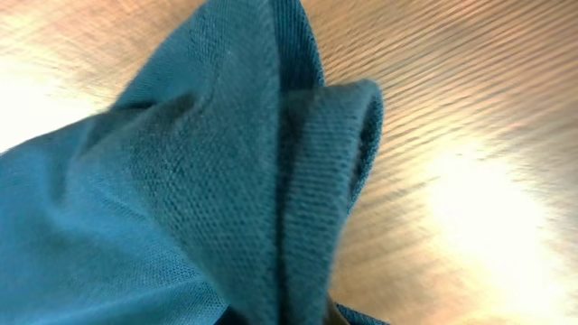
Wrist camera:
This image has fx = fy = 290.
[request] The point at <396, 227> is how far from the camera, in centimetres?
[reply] 13.7 cm
